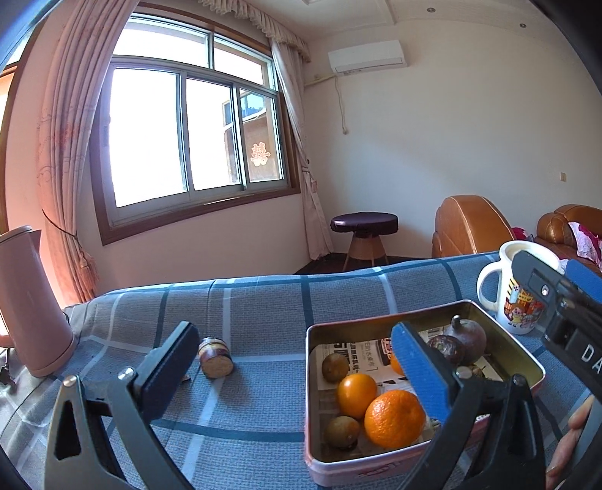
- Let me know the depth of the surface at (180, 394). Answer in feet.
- approx. 0.6 feet
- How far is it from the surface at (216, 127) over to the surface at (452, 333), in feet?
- approx. 5.9 feet
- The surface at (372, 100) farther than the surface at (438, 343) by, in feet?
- approx. 6.0 feet
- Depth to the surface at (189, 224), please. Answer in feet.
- approx. 4.1 feet
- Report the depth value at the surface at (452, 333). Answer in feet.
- approx. 0.6 feet
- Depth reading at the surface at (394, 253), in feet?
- approx. 7.7 feet
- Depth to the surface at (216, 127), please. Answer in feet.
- approx. 4.9 feet
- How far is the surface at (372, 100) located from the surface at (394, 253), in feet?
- approx. 5.4 feet
